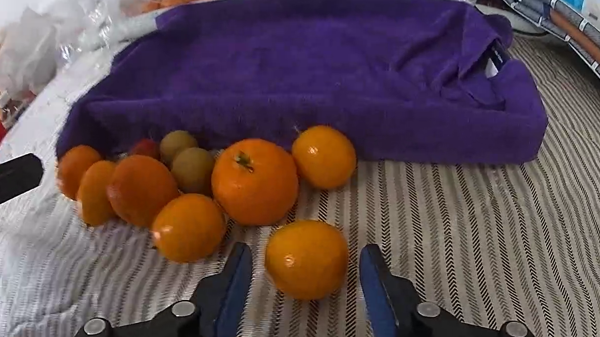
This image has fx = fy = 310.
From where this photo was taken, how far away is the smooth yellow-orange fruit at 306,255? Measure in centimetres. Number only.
10.8
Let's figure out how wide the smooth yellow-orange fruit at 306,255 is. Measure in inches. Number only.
1.2
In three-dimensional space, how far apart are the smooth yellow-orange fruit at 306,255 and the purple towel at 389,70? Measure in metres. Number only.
0.166
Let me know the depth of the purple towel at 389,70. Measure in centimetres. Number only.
21.7
